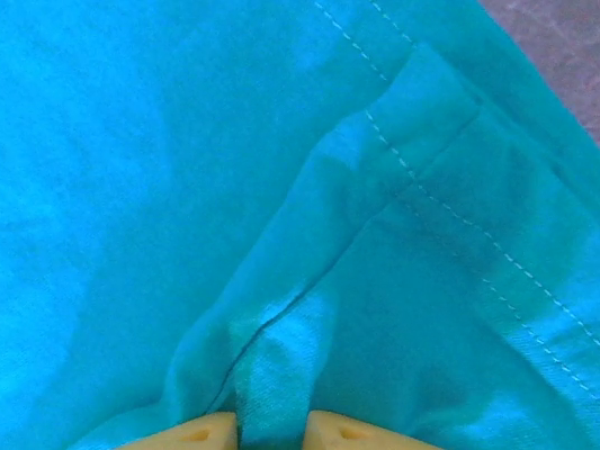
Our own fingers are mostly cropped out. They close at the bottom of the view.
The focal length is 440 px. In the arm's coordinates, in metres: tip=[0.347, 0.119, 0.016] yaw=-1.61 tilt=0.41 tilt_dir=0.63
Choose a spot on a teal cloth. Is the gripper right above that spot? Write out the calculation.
Teal cloth: pixel (270, 210)
Going straight down, the gripper lands at: (275, 431)
Gap right in the picture ≈ -0.001 m
Gap up in the picture ≈ 0.047 m
Picture right, in the arm's axes = (cos(yaw), sin(yaw)) = (cos(-1.61), sin(-1.61)) = (-0.039, -0.999)
Picture up, in the arm's axes = (-sin(yaw), cos(yaw)) = (0.999, -0.039)
Move = gap right × picture right + gap up × picture up = -0.001 × (-0.039, -0.999) + 0.047 × (0.999, -0.039) = (0.047, -0.001) m
Goal = tip + move = (0.347, 0.119) + (0.047, -0.001) = (0.394, 0.118) m
Length of the move = √(0.047² + (-0.001)²) = 0.047 m
Lined up (within 0.02 m)? 0.047 ≥ 0.02, so no
